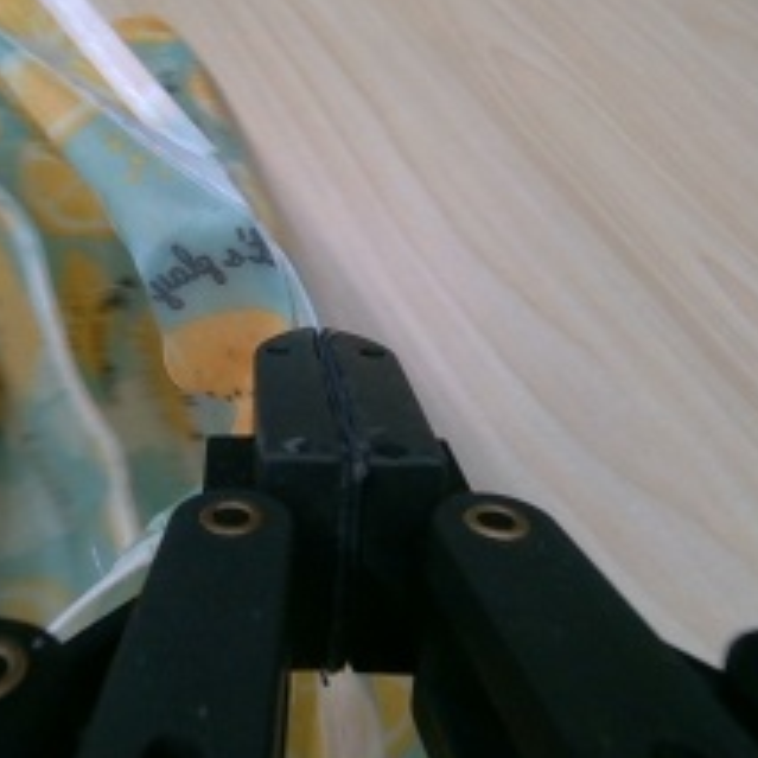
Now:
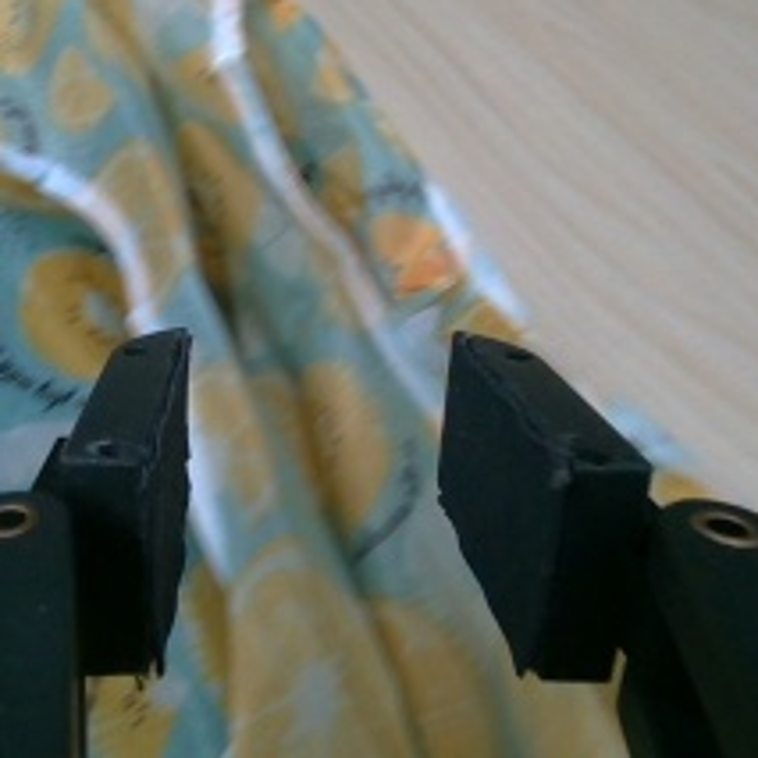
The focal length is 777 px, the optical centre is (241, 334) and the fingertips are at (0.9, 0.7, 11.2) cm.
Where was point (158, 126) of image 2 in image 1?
out of view
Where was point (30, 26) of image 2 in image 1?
out of view
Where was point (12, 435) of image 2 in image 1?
out of view
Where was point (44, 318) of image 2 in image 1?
out of view
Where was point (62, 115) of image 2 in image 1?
out of view
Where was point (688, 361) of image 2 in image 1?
[633, 552]
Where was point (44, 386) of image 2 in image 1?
out of view
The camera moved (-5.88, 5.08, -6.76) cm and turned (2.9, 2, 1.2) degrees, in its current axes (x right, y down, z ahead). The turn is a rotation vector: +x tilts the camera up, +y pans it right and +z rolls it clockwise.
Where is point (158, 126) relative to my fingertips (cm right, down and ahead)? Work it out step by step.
In image 1: out of view, so can't triangulate
Estimated depth ≈ 22.0 cm
Right of the camera = (x - centre x) · depth / focal length = (158 - 241) · 22.0 / 777 = -2.4 cm
Down from the camera = (y - centre y) · depth / focal length = (126 - 334) · 22.0 / 777 = -5.9 cm
From the fingertips = (right, down, depth) - fingertips = (-2.4, -5.9, 22.0) - (0.9, 0.7, 11.2) = (-3.3, -6.6, 10.8) cm
Would the fingertips close on that exact spot? no
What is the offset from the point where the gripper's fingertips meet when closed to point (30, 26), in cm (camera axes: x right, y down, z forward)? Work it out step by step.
In image 1: out of view, so can't triangulate
Estimated depth ≈ 22.5 cm
Right of the camera = (x - centre x) · depth / focal length = (30 - 241) · 22.5 / 777 = -6.1 cm
Down from the camera = (y - centre y) · depth / focal length = (26 - 334) · 22.5 / 777 = -8.9 cm
From the fingertips = (right, down, depth) - fingertips = (-6.1, -8.9, 22.5) - (0.9, 0.7, 11.2) = (-7.0, -9.6, 11.3) cm
Would the fingertips close on that exact spot? no
